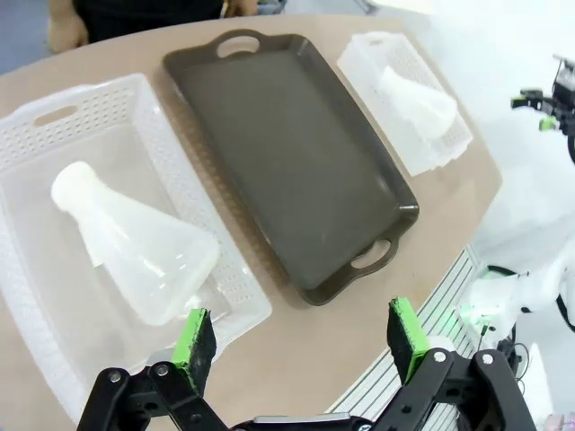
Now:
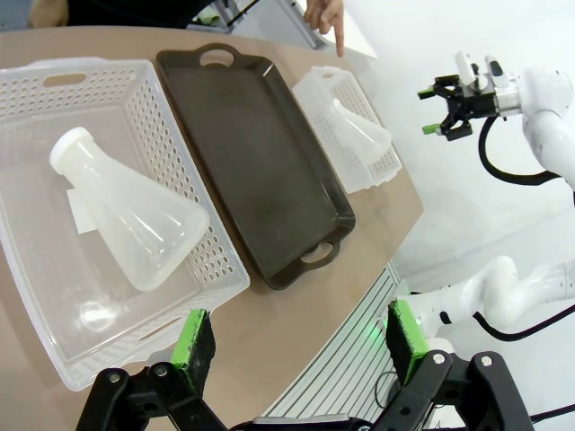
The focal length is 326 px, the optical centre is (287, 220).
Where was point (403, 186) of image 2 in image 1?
[476, 159]
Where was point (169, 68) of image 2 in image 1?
[184, 68]
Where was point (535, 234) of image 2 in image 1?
out of view
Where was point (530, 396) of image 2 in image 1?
out of view
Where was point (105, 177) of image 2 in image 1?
[102, 212]
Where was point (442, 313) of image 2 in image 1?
[520, 302]
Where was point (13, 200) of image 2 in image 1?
[28, 241]
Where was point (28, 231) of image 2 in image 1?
[45, 269]
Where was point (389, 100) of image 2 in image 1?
[457, 59]
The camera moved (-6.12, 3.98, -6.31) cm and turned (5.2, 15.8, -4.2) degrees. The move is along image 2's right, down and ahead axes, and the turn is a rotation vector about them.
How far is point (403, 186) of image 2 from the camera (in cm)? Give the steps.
Match in image 1: (476, 159)
Lens distortion: too large to triangulate
Estimated depth ≈ 97.0 cm
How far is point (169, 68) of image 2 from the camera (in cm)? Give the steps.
Match in image 1: (184, 68)
Lens distortion: too large to triangulate
Estimated depth ≈ 44.5 cm
